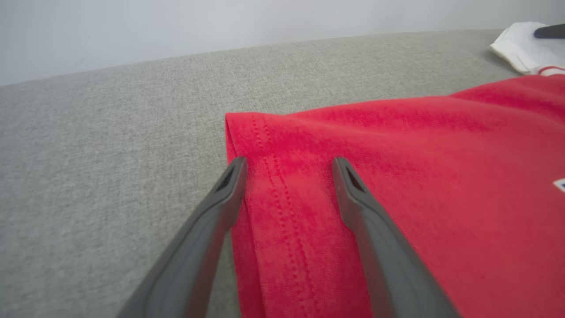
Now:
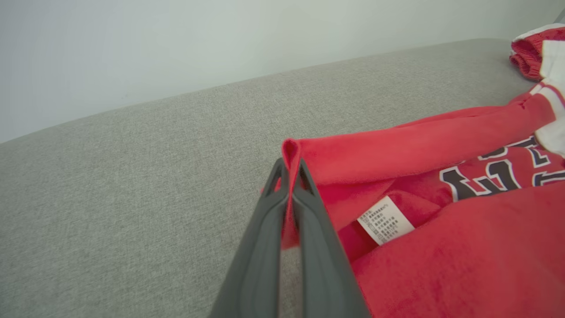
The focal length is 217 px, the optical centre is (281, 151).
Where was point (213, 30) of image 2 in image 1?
out of view
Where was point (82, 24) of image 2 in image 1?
out of view
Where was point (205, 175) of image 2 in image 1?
[118, 249]
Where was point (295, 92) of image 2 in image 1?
[316, 72]
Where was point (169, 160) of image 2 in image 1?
[55, 201]
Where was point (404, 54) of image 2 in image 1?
[466, 31]
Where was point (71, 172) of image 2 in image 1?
out of view
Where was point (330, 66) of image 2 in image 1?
[367, 38]
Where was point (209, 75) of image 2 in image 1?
[190, 41]
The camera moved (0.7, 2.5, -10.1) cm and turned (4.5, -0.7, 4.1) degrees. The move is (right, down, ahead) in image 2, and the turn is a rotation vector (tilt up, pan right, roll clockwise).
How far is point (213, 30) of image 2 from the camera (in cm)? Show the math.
Match in image 1: out of view, so can't triangulate
Estimated depth ≈ 35.4 cm
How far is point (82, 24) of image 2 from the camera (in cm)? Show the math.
Match in image 1: out of view, so can't triangulate
Estimated depth ≈ 26.9 cm
